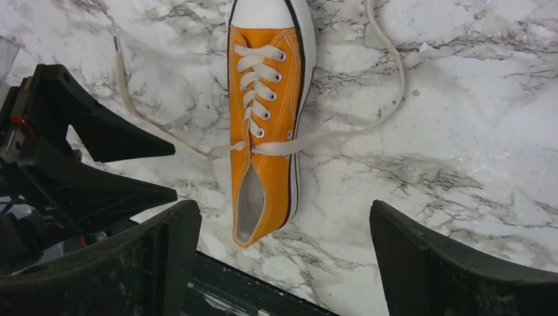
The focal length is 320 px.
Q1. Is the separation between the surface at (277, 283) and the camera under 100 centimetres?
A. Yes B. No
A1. A. Yes

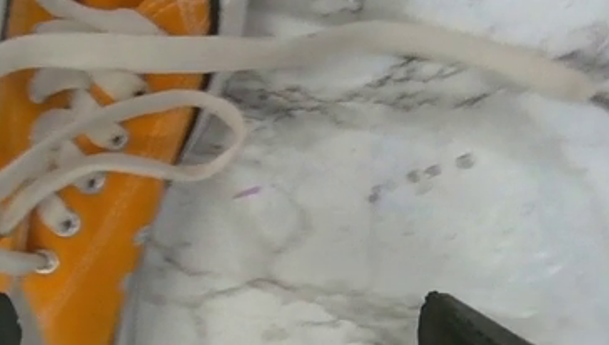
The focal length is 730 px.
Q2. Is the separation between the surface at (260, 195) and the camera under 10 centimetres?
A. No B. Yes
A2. A. No

